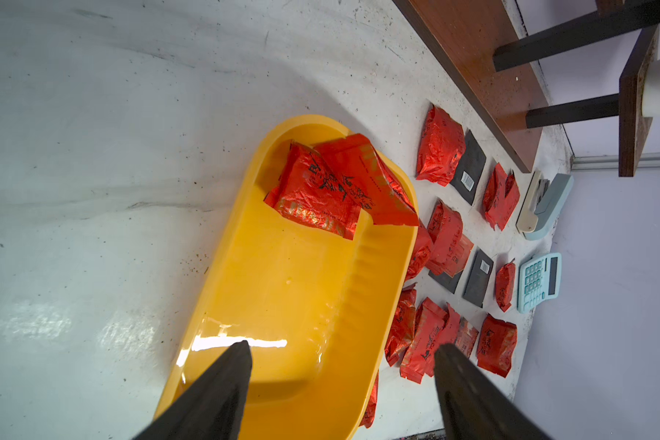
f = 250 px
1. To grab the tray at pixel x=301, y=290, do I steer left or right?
left
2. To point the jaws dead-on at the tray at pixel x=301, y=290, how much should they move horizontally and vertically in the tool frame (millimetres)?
44 left, then 84 down
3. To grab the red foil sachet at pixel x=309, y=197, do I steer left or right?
left
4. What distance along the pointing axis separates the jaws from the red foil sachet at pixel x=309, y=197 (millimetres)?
134
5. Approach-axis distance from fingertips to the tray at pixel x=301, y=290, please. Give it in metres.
0.13
